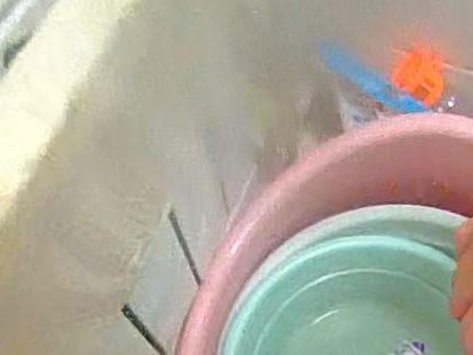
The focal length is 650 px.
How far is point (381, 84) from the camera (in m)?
1.085
